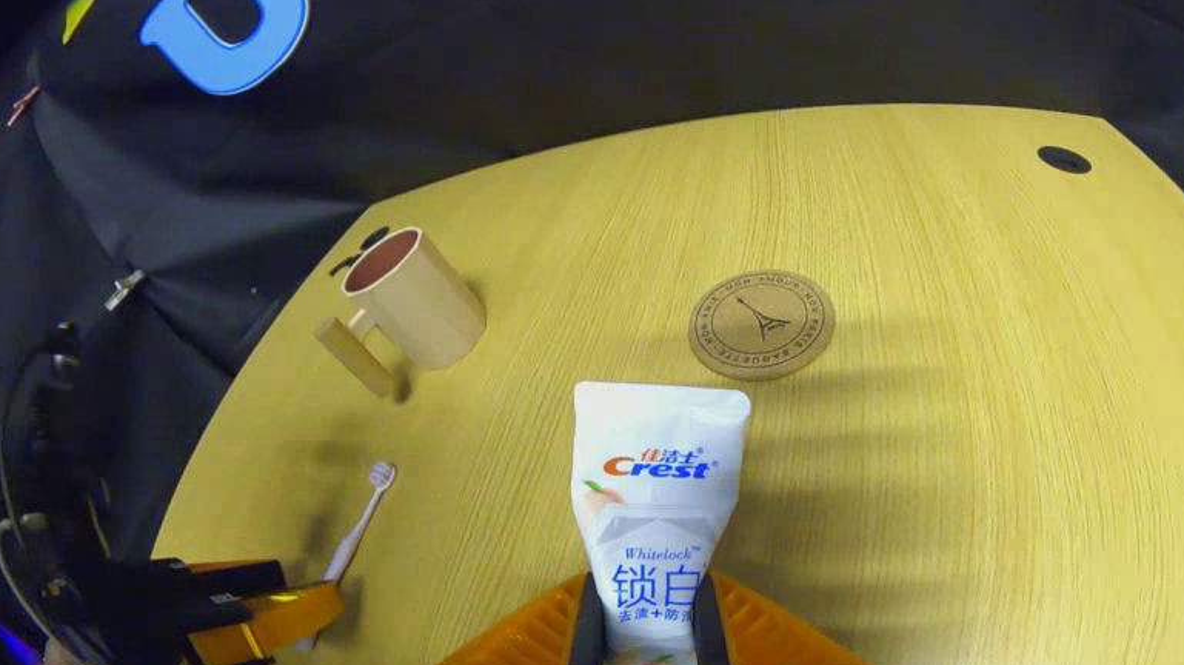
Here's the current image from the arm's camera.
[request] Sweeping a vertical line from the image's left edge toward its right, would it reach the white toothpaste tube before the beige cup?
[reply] no
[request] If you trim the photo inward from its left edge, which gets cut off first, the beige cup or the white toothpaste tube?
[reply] the beige cup
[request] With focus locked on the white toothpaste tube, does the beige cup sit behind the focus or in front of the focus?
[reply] behind the focus
